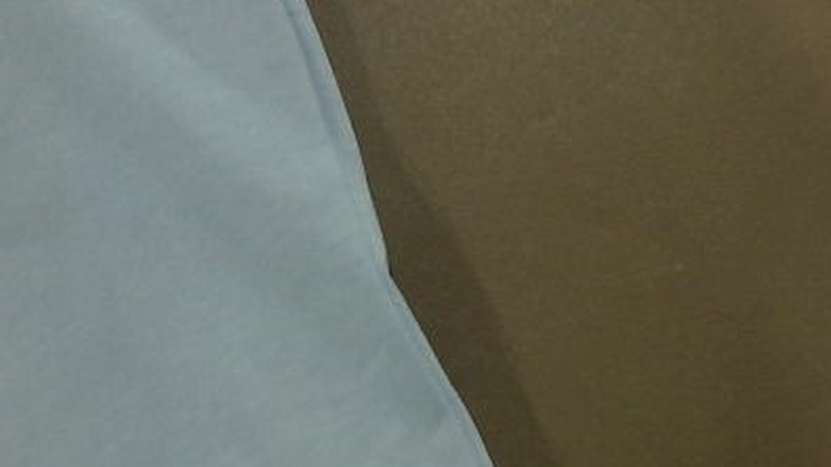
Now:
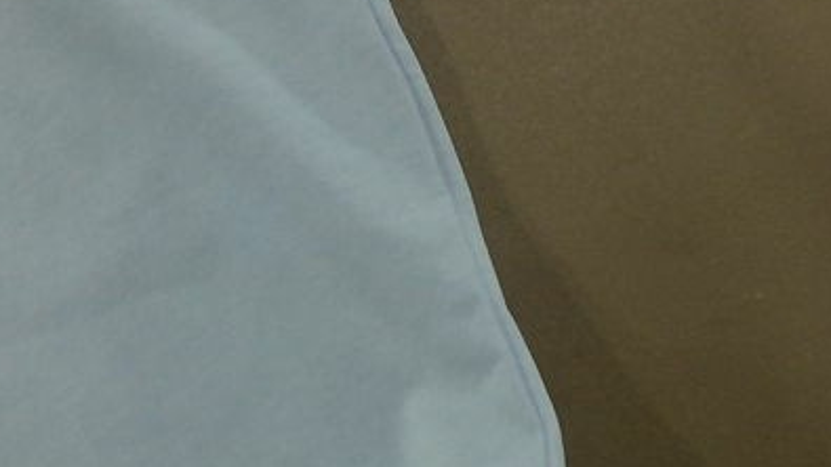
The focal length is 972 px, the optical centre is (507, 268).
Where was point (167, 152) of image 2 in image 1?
[11, 92]
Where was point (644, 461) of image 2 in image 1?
[546, 453]
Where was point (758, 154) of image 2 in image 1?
[682, 110]
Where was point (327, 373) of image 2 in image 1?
[184, 347]
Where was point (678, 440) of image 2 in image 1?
[585, 429]
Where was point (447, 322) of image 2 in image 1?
[325, 291]
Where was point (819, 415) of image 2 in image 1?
[744, 402]
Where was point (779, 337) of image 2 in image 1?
[701, 314]
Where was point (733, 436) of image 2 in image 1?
[646, 425]
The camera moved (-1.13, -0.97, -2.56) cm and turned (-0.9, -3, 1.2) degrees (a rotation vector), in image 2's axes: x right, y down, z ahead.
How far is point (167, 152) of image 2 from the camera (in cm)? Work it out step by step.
Same point in image 1: (11, 92)
Lens distortion: small
Without the rotation = (11, 92) rotated by (0.9, 3, -1.2) degrees = (69, 90)
Shift in x = 69 - 167 = -98 px
Pixels from centre = 69 - 507 = -438 px
Depth = (focal length * move right - pixels from centre * move ahead) / shift = (972 * (-1.13) - (-438) * (-2.56)) / (-98) = (-1098.36 - 1121.28) / (-98) = -2219.64 / (-98) = 22.6 cm
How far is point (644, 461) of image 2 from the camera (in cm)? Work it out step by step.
Same point in image 1: (546, 453)
Lens distortion: small
Without the rotation = (546, 453) rotated by (0.9, 3, -1.2) degrees = (601, 436)
Shift in x = 601 - 644 = -43 px
Pixels from centre = 601 - 507 = 94 px
Depth = (focal length * move right - pixels from centre * move ahead) / shift = (972 * (-1.13) - 94 * (-2.56)) / (-43) = (-1098.36 - (-240.64)) / (-43) = -857.72 / (-43) = 19.9 cm
